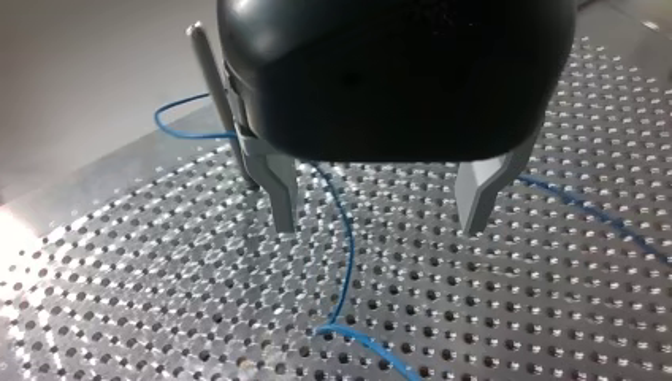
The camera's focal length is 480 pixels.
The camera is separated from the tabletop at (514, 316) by 14 inches.
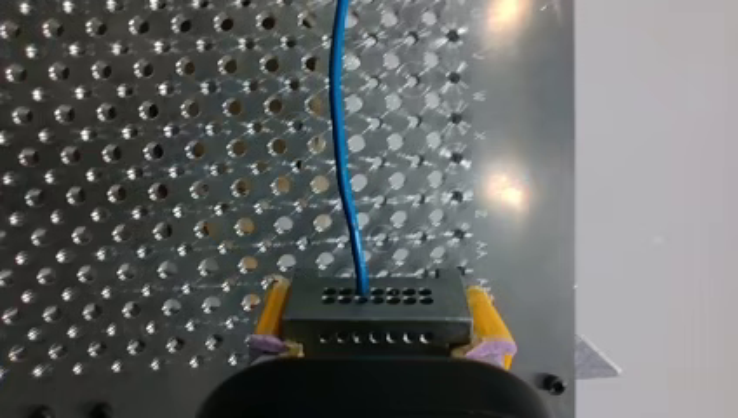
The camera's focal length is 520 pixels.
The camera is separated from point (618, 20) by 11 inches.
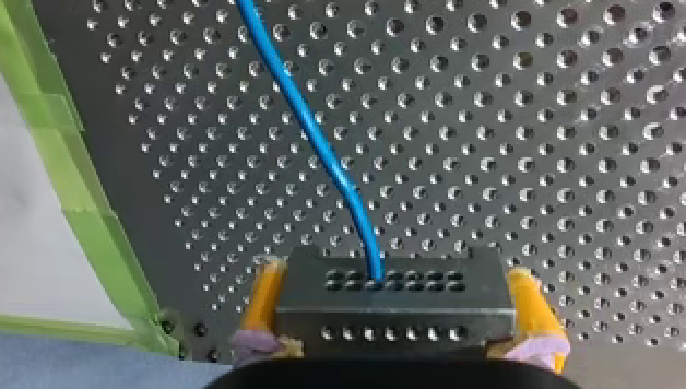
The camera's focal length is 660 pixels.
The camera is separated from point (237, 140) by 15 inches.
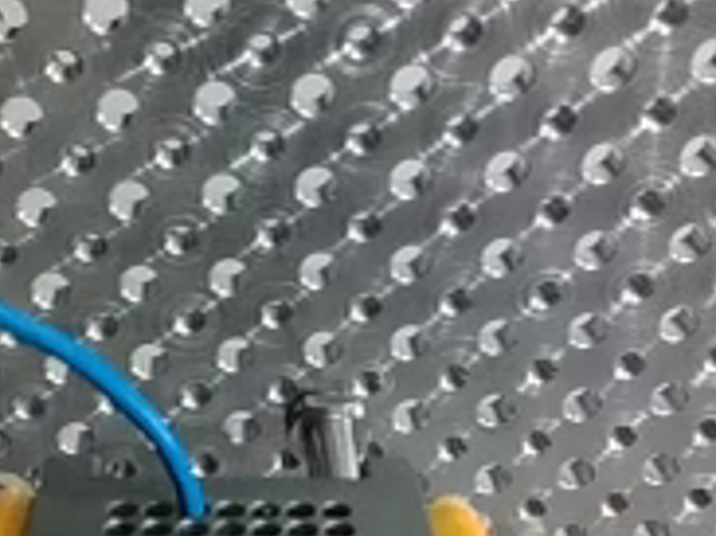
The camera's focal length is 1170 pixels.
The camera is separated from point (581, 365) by 11 inches.
